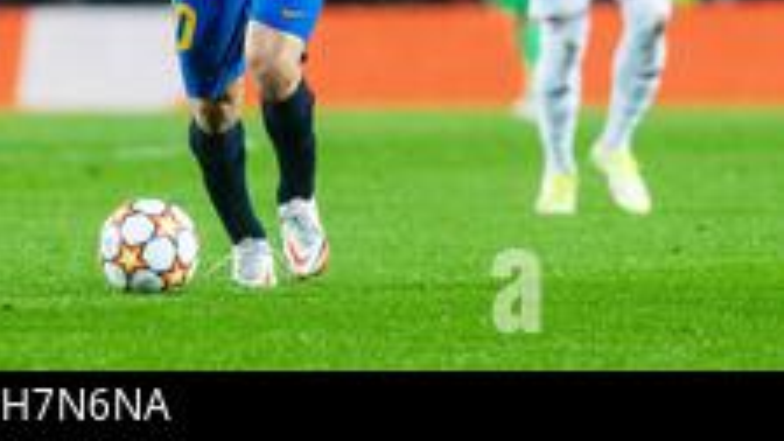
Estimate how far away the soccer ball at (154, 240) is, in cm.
1829.7
